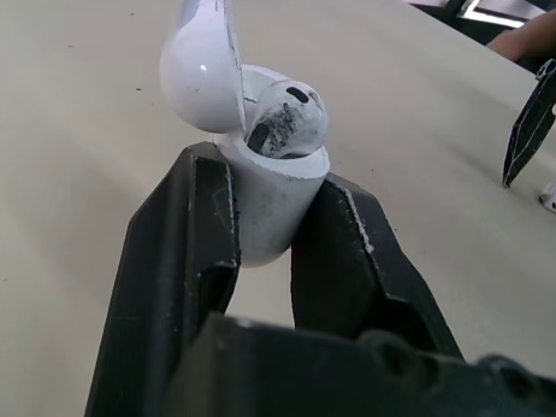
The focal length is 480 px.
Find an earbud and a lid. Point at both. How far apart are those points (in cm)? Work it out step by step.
Earbud: at (289, 124), depth ≈ 7.8 cm
Lid: at (201, 76), depth ≈ 7.6 cm
Offset in the image plane ≈ 1.6 cm
Depth offset = 7.8 − 7.6 = 0.2 cm
Straight-line distance = √(offset in the image plane² + depth offset²) = √(1.6² + 0.2²) = 1.6 cm
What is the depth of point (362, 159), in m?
0.284
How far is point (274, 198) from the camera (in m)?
0.078
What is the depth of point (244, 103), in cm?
8.1
